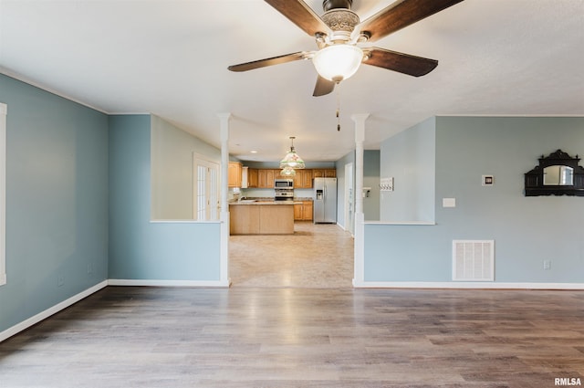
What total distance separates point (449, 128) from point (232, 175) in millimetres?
6262

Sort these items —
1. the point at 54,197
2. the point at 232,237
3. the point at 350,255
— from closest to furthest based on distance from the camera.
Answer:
1. the point at 54,197
2. the point at 350,255
3. the point at 232,237

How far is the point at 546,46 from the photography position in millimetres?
1950

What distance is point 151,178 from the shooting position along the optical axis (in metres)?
3.83

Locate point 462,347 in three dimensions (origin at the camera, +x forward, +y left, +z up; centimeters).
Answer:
(237, -144, -130)

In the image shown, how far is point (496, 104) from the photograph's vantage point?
325cm

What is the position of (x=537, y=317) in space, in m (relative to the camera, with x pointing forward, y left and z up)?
(2.93, -2.56, -1.29)

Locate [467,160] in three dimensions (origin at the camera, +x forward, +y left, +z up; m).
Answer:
(3.79, -2.37, 0.46)

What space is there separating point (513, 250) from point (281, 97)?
3.63 meters

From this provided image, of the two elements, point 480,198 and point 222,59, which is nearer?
point 222,59

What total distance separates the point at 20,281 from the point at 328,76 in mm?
3242

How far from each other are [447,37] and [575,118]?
3.27 meters

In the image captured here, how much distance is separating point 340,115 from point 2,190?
11.8 feet

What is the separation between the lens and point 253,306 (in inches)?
125

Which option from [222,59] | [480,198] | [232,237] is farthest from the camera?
[232,237]

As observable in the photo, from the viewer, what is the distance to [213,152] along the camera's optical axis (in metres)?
6.71

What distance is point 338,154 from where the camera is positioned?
812 centimetres

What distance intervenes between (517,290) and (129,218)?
5283 mm

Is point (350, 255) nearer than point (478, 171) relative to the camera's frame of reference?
No

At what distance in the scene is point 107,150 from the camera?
149 inches

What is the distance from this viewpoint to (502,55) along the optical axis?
6.85ft

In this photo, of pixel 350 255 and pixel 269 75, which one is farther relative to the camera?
pixel 350 255

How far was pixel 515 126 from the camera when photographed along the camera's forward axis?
374cm
